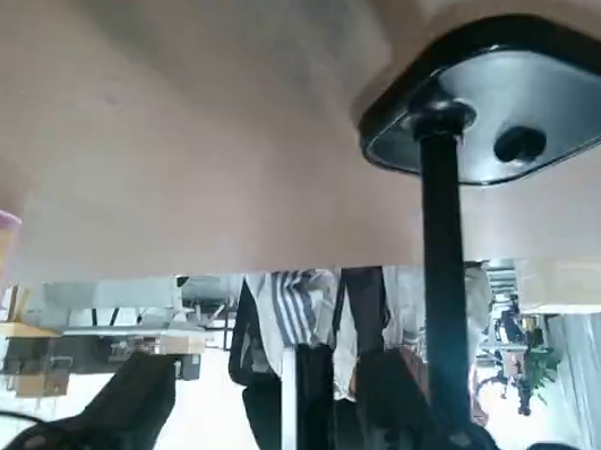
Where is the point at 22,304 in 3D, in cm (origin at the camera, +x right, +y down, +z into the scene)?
(-180.1, 51.7, 279.7)

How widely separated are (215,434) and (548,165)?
16.153 feet

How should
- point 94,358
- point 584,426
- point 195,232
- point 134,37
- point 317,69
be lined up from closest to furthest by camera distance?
1. point 134,37
2. point 317,69
3. point 195,232
4. point 94,358
5. point 584,426

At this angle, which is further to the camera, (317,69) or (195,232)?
(195,232)

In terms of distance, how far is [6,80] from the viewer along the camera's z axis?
0.224 metres

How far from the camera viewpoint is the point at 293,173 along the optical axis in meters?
0.334

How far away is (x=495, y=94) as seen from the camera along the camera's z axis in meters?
0.207

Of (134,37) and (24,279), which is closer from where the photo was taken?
(134,37)

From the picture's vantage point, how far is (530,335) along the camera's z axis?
5.494 metres

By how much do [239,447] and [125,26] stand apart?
498.6 cm

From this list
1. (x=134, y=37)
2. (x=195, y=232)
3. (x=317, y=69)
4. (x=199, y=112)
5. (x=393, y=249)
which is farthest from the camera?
(x=393, y=249)

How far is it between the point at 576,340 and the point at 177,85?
6.200 metres

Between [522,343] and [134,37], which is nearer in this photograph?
[134,37]

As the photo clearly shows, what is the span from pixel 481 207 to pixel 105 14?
34.1 cm

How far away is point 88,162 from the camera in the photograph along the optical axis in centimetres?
31.6

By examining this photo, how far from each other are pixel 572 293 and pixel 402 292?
129.0 centimetres

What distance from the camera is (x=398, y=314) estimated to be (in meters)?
1.057

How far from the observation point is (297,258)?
0.591m

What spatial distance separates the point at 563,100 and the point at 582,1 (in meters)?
0.048

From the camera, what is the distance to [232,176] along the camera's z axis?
34.1 cm

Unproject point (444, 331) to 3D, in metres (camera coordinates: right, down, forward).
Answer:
(0.067, 0.050, 0.204)

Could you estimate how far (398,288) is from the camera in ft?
3.464

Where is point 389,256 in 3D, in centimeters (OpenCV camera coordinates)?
(11.8, 4.1, 57.9)
